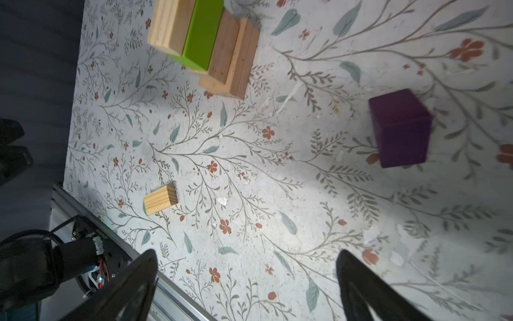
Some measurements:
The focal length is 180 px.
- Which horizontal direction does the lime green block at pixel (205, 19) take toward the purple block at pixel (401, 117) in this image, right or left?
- Right.
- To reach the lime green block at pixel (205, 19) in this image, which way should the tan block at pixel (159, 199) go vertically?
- Up.
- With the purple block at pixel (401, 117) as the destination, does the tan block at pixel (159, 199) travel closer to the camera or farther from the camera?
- Closer.
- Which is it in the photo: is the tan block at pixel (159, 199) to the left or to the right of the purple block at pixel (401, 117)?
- Left.
